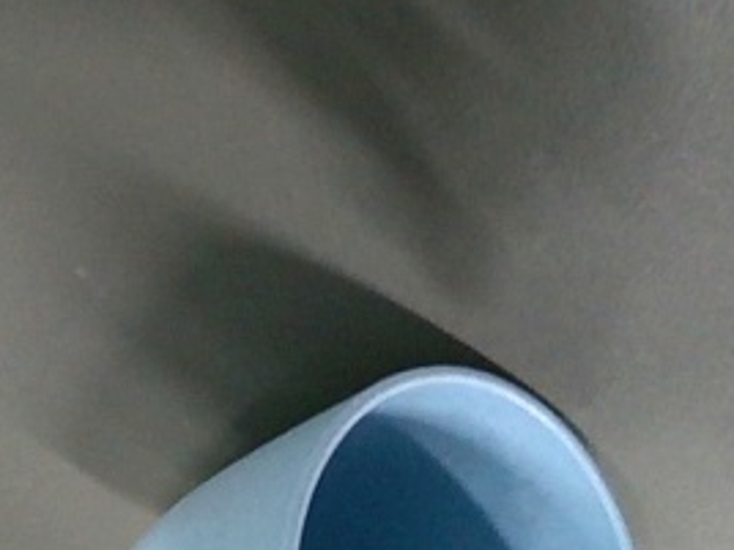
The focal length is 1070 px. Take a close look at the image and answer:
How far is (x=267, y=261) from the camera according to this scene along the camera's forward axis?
0.615ft

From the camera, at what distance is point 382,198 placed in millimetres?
169

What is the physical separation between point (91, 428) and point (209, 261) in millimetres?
74

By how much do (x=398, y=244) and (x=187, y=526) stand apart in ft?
0.221

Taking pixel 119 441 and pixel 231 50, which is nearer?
pixel 231 50

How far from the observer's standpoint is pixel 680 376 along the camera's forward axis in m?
0.183

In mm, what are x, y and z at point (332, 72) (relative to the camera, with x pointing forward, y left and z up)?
(153, 5, 29)

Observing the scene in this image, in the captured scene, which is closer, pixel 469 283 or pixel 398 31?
pixel 398 31

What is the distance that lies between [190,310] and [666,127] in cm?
9.8

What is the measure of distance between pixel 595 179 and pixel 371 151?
3.4 cm

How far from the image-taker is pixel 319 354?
0.203 metres

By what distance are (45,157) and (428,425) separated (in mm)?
84

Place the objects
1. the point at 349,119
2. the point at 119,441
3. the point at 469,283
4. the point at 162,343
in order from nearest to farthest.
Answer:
the point at 349,119, the point at 469,283, the point at 162,343, the point at 119,441

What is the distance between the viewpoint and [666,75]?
5.52 inches

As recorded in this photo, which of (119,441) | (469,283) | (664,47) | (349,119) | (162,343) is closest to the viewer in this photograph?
(664,47)

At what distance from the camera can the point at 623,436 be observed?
0.653ft

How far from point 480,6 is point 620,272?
2.04 inches

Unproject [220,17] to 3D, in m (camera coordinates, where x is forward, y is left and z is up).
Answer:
(0.151, 0.021, 0.037)

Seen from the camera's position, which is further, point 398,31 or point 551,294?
point 551,294

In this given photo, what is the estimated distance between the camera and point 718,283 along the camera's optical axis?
16.5cm

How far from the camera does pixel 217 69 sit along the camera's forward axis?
0.519 ft

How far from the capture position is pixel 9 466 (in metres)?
0.268

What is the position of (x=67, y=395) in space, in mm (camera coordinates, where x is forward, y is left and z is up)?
(237, 67, -27)
